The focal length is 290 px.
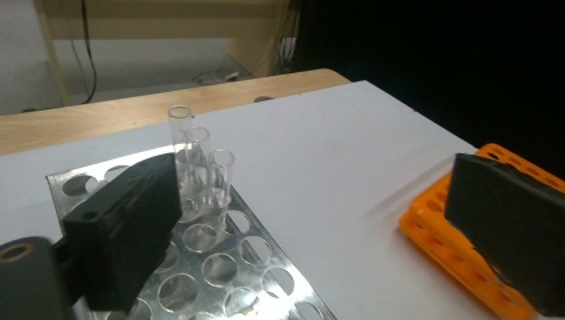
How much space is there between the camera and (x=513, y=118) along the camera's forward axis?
0.907m

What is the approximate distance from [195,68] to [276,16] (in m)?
0.653

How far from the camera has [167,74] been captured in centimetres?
183.3

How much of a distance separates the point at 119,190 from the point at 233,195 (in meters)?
0.136

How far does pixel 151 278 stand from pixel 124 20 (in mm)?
1466

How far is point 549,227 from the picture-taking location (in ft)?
0.212

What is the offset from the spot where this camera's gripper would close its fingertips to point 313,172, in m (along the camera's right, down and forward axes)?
(0.029, 0.013, 0.241)

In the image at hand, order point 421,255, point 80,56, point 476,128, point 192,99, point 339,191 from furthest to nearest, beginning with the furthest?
point 80,56 > point 476,128 > point 192,99 > point 339,191 > point 421,255

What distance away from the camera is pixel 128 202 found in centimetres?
6.6

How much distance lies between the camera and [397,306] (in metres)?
0.245

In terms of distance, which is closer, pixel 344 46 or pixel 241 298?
pixel 241 298

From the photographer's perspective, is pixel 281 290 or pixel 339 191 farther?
pixel 339 191

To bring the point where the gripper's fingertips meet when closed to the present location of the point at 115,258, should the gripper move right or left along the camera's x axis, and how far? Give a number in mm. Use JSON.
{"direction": "left", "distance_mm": 45}

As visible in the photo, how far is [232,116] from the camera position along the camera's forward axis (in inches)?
16.00

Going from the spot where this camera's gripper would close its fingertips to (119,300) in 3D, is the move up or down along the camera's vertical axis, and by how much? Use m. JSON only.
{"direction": "down", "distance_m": 0.029}

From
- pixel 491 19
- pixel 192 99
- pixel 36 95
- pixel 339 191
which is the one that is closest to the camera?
pixel 339 191

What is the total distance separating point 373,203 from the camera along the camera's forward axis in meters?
0.335

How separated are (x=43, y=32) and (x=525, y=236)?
62.23 inches

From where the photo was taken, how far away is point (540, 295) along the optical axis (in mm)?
68

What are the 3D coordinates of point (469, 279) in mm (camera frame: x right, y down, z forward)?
(168, 106, 256)

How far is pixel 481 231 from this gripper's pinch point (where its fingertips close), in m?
0.059

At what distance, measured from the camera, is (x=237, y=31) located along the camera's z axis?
1.634 meters

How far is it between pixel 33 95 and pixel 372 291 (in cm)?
178.0

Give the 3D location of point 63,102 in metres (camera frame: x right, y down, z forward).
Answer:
(-1.033, -0.274, 1.353)

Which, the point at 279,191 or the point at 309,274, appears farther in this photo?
the point at 279,191

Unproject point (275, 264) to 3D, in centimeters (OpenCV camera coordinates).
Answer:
(-0.4, 6.1, 16.8)

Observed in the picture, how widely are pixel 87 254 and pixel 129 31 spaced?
1.543 m
